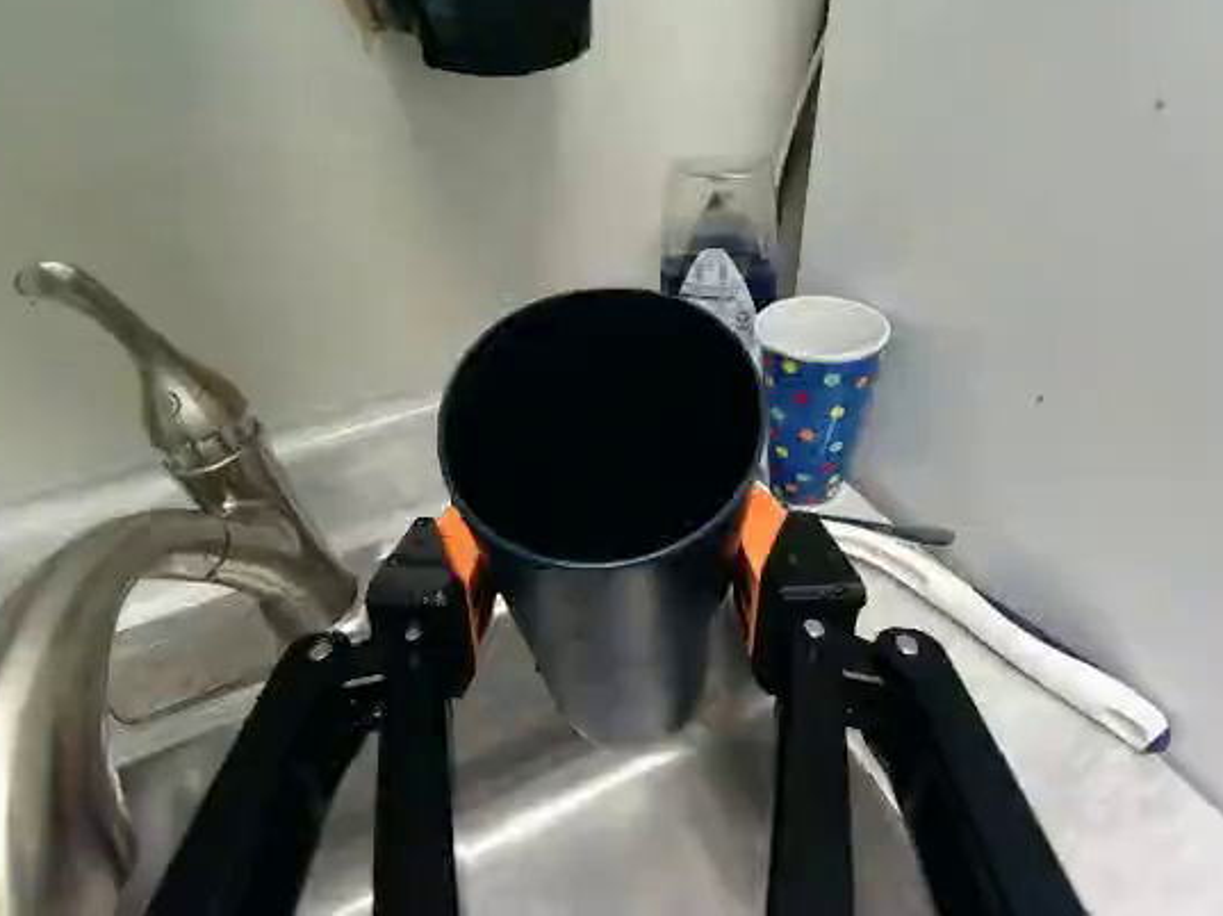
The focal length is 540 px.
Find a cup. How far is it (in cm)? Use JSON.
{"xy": [823, 342], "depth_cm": 36.4}
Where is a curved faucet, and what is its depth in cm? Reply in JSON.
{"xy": [12, 814], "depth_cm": 12.0}
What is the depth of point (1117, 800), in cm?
25.0
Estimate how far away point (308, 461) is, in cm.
40.0
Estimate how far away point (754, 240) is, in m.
0.39
